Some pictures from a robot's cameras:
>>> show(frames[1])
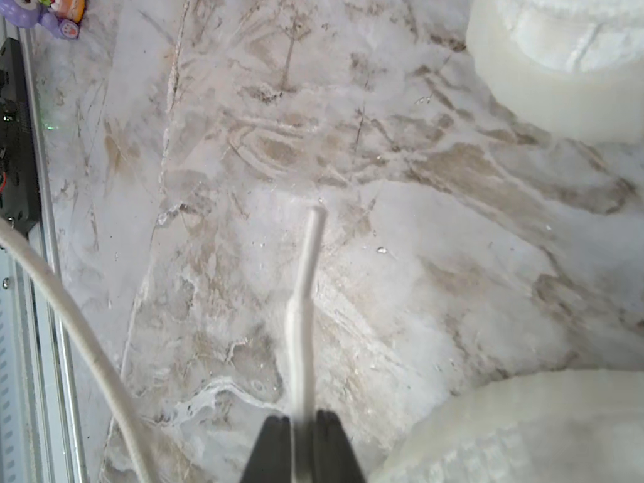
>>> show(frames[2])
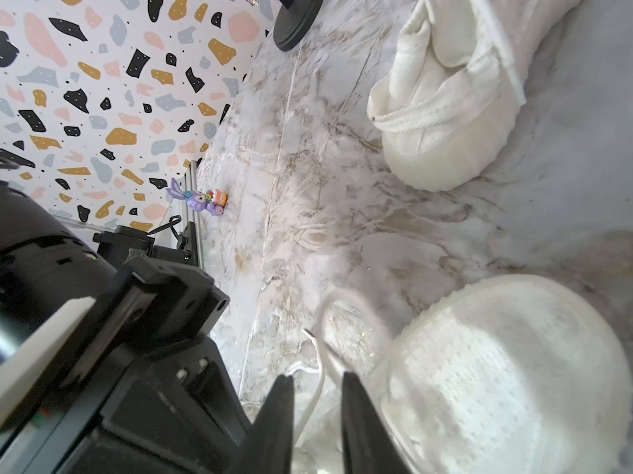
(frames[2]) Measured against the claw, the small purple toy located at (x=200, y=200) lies left.
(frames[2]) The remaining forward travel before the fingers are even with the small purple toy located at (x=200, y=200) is 355 mm.
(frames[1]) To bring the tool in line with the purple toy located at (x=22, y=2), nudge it left.
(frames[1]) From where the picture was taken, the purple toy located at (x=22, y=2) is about 331 mm away.
